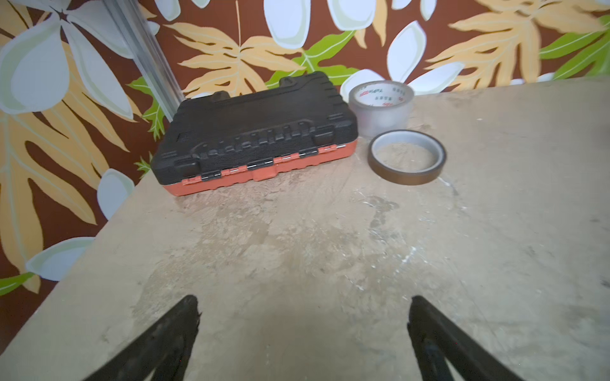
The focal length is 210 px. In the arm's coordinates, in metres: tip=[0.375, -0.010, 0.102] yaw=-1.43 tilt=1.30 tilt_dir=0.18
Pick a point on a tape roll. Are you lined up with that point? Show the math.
Tape roll: pixel (418, 177)
Where the gripper would land if it went straight down: (319, 361)
Gap right in the image ~ 0.126 m
Gap up in the image ~ 0.154 m
Image right, in the arm's axes = (cos(yaw), sin(yaw)) = (cos(-1.43), sin(-1.43)) = (0.140, -0.990)
Image up, in the arm's axes = (-sin(yaw), cos(yaw)) = (0.990, 0.140)
Move = gap right * image right + gap up * image up = 0.126 * (0.140, -0.990) + 0.154 * (0.990, 0.140) = (0.170, -0.103) m
New position = tip + move = (0.375, -0.010) + (0.170, -0.103) = (0.545, -0.113) m
Distance to move = sqrt(0.170**2 + (-0.103)**2) = 0.199 m
Lined up (within 0.02 m)? 0.199 >= 0.02, so no
